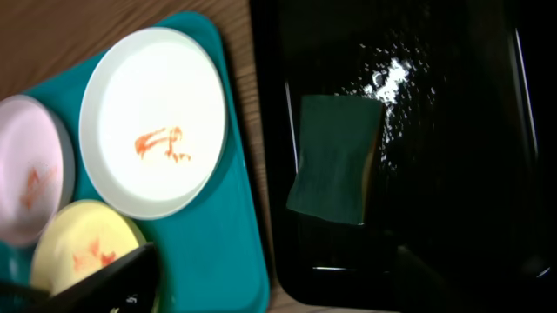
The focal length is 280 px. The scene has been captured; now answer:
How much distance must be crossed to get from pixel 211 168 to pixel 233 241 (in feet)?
0.234

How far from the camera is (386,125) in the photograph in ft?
0.703

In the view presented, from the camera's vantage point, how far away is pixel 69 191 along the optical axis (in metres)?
0.335

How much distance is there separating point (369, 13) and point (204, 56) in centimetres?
14.4

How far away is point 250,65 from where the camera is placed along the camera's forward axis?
26.1 cm

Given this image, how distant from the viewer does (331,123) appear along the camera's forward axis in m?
0.202

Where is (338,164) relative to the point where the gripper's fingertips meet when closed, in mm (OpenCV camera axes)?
(44, -28, 106)

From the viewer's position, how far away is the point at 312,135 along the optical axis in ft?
0.682

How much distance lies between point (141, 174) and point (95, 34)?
0.190 m

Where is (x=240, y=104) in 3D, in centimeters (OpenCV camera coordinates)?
(-3.3, -4.7, 26.4)

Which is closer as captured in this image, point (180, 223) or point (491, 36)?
point (491, 36)

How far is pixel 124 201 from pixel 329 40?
0.840 feet

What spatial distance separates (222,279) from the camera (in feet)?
0.870

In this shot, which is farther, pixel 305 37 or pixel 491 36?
pixel 305 37

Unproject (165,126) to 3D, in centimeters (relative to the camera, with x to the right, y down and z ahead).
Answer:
(-11.3, -3.0, 29.0)

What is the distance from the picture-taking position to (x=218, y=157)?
0.835 feet

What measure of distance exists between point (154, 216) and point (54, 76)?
25.6cm

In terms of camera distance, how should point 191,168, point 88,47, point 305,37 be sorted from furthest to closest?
point 88,47 > point 191,168 > point 305,37

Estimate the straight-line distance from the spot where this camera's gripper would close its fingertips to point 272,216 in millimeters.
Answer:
126

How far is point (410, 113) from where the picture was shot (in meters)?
0.209

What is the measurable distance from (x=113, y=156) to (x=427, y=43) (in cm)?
32.2

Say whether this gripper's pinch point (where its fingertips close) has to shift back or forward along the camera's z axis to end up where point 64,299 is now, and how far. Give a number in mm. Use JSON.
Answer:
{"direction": "back", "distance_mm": 36}

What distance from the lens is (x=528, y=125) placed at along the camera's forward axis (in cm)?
18.3

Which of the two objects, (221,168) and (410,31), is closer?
(410,31)

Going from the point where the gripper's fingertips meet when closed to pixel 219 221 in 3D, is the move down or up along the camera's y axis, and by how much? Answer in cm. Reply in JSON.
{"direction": "down", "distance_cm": 2.8}

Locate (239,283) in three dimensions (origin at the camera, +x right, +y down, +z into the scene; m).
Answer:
(-0.033, 0.118, 0.258)

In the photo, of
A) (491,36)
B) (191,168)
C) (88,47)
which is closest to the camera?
(491,36)
